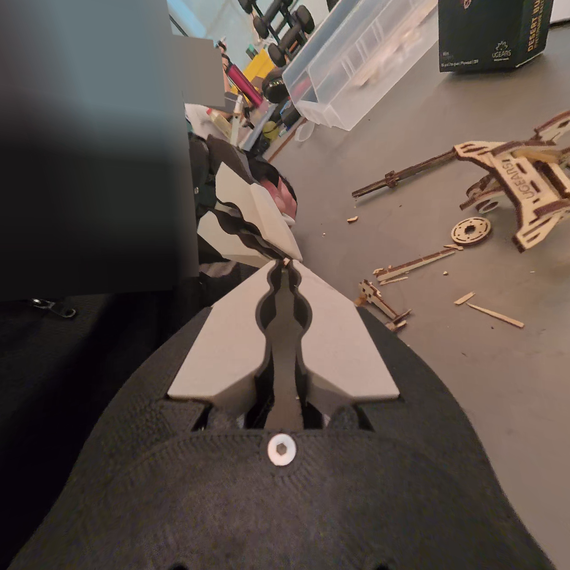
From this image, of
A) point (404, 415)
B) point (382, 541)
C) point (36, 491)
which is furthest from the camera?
point (36, 491)

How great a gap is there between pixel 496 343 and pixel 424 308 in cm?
4.1

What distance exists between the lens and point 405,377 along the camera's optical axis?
6.9cm

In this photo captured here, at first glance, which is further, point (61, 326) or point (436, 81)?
point (436, 81)

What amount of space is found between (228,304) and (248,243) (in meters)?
0.09

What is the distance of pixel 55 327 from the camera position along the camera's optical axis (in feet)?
0.59

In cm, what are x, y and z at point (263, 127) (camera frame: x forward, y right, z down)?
(66.7, -5.9, -43.9)

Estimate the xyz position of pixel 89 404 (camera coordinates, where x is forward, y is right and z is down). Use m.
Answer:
(0.185, -0.151, 0.092)

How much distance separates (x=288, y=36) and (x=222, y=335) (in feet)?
3.98

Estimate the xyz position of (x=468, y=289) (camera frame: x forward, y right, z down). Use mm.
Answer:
(144, 111, 3)

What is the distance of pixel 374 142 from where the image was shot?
0.30 meters

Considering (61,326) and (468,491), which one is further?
(61,326)

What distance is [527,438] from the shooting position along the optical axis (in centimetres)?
10.0

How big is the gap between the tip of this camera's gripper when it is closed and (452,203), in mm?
137

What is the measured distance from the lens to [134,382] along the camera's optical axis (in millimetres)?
67

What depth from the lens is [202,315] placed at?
90mm

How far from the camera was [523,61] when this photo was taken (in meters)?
0.19

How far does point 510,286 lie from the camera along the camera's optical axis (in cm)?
13.0

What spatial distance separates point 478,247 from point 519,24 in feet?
0.59

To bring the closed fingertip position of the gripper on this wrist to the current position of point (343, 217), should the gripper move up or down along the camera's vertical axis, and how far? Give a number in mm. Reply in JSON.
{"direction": "up", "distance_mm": 61}

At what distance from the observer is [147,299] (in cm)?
26.4

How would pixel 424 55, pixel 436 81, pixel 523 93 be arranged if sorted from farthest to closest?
pixel 424 55 > pixel 436 81 > pixel 523 93

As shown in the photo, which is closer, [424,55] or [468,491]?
[468,491]

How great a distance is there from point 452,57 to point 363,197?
15.6 cm

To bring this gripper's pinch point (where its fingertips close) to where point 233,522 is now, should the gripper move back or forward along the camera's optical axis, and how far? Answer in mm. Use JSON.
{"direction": "back", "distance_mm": 112}

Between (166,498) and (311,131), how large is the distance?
0.57m

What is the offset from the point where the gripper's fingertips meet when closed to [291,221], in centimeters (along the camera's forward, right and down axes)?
(4.9, 0.5, -3.9)
